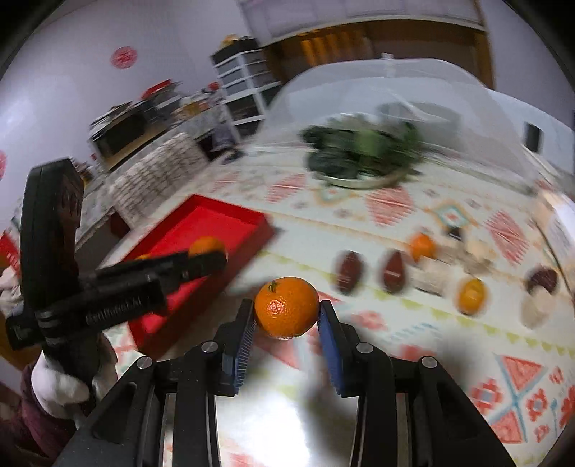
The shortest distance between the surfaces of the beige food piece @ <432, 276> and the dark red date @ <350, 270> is 5.0 cm.
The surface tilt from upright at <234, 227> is 87°.
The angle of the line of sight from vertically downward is 50°.
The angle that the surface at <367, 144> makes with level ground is 34°.
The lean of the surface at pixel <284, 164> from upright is 90°.
